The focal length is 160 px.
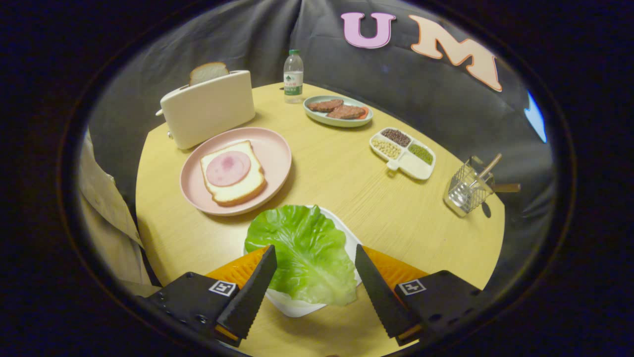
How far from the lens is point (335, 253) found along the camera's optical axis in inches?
7.11

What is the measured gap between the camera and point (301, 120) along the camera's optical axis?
403mm

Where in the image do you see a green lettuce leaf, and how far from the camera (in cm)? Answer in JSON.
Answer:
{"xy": [302, 250], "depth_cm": 17.8}

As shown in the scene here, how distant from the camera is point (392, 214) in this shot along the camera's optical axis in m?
0.250

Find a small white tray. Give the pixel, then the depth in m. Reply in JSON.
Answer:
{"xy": [353, 238], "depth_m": 0.202}

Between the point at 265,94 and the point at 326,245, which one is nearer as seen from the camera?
the point at 326,245

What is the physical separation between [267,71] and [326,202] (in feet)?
3.033

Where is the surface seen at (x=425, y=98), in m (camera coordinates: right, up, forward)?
(0.378, 0.356, 0.413)

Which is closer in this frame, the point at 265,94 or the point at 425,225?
the point at 425,225

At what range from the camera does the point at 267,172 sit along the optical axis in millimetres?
261

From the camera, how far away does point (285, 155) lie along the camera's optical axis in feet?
0.901

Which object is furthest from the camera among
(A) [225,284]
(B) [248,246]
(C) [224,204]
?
(C) [224,204]

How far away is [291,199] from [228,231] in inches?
4.52

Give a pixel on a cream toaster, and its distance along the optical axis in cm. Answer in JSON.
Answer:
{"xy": [208, 109], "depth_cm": 24.8}

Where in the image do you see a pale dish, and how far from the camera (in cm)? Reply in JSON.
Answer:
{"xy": [317, 116], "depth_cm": 37.2}

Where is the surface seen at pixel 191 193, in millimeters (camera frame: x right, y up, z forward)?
(-213, -17, 204)

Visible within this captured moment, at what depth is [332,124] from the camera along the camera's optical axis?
14.68 inches

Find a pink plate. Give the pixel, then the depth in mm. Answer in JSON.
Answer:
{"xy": [275, 148], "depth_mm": 290}

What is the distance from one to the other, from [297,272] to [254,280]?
9.7 centimetres

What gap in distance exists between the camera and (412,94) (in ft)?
1.457

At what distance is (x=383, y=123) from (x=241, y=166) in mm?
421

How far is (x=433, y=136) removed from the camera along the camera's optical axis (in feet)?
1.588

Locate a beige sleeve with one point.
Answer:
(106, 208)
